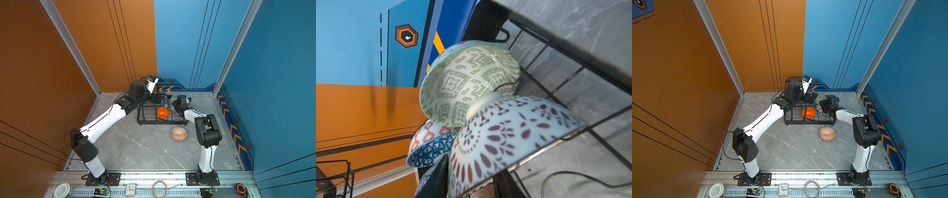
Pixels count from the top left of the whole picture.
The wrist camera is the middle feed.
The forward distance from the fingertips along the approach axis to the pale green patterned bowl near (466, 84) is 10.2 cm.
